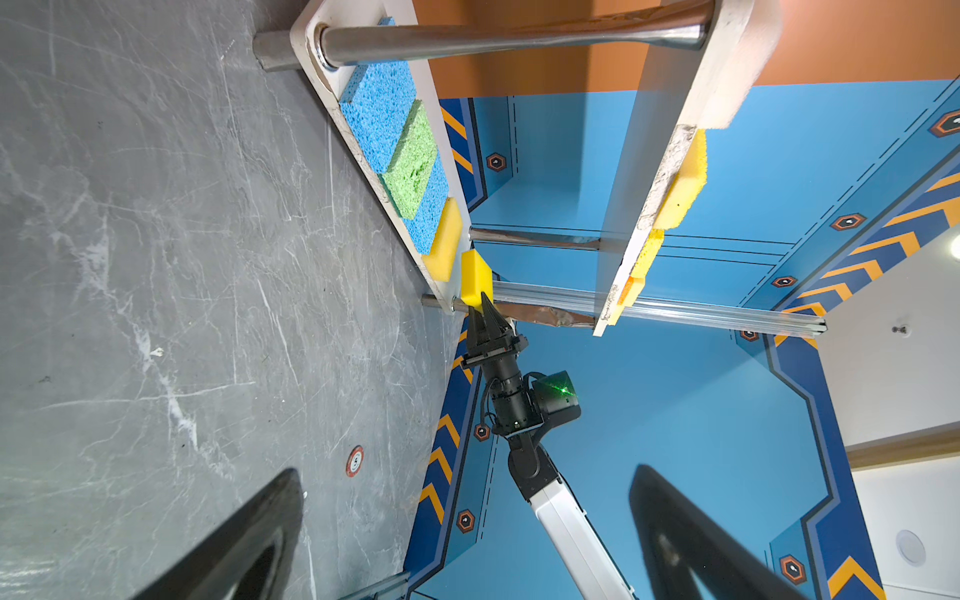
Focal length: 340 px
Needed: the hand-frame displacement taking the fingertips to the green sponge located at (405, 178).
6.6 cm to the left, 2.7 cm up, 33.5 cm forward.

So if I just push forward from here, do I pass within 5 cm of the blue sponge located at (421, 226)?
Nope.

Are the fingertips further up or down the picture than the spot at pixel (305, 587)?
Up.

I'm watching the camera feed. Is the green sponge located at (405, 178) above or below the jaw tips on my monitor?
Above.

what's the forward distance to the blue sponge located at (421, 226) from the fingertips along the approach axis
About 37.8 cm.

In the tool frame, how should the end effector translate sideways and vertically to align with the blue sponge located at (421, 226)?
5.6 cm to the left, 3.7 cm down.

